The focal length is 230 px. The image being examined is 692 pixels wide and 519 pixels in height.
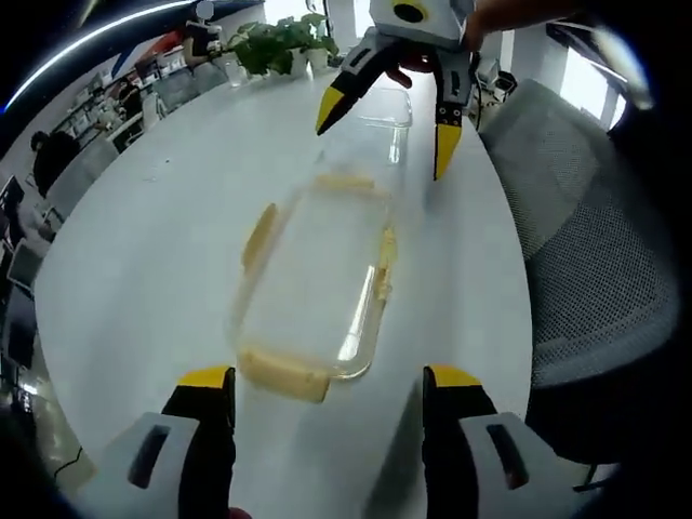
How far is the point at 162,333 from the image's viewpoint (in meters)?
0.157

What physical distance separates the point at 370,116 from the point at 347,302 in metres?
0.352

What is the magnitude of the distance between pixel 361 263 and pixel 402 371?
0.296 ft

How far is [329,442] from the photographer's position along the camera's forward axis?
0.113 m

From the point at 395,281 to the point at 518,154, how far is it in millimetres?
313

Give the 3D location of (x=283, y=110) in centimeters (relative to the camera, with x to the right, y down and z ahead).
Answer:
(-12.1, -32.4, 40.5)

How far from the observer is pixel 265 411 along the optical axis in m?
0.126

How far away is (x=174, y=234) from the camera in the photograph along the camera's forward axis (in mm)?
224

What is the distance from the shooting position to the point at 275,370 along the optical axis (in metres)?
0.142

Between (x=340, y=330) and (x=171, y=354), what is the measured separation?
0.492ft

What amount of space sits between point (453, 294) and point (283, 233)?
0.158 m

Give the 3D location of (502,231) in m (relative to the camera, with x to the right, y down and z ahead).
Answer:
(0.171, -0.031, 0.196)

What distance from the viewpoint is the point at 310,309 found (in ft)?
0.544

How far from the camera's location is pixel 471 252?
0.184 metres

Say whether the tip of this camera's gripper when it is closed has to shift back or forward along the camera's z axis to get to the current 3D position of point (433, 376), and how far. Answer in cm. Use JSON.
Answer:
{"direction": "back", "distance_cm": 2.9}

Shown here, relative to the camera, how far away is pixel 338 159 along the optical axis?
0.271m

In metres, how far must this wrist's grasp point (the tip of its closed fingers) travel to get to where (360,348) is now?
0.031

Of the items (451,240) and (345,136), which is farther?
(345,136)

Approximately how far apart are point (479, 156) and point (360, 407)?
360mm

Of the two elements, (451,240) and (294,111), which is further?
(294,111)

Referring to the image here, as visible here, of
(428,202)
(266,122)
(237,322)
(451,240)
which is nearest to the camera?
(237,322)

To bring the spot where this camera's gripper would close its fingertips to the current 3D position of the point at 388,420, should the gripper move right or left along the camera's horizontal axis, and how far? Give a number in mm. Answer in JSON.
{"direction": "right", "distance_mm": 34}

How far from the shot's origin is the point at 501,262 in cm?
17.6

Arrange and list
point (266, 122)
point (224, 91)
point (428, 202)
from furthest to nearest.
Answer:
point (224, 91)
point (266, 122)
point (428, 202)

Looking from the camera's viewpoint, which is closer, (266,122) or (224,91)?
(266,122)

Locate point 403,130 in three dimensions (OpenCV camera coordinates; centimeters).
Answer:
(10.3, -21.3, 31.7)

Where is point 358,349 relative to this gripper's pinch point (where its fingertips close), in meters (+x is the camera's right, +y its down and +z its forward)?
(0.015, 0.009, 0.024)
